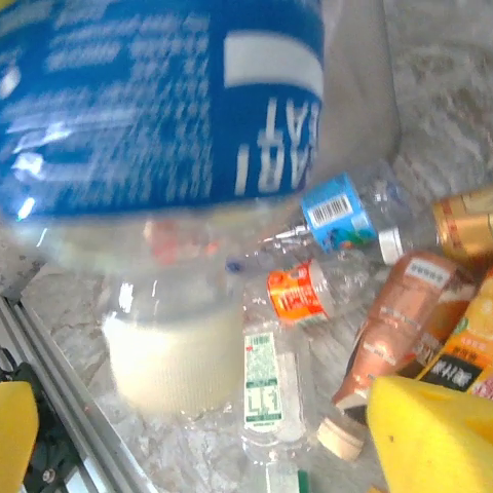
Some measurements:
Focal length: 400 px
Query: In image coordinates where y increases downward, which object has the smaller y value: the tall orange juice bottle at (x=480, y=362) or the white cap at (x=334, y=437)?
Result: The tall orange juice bottle.
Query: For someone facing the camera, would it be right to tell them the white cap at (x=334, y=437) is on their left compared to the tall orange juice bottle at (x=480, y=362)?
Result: No.
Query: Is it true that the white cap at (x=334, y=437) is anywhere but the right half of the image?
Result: No.
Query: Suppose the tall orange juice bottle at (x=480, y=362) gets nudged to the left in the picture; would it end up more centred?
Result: Yes.
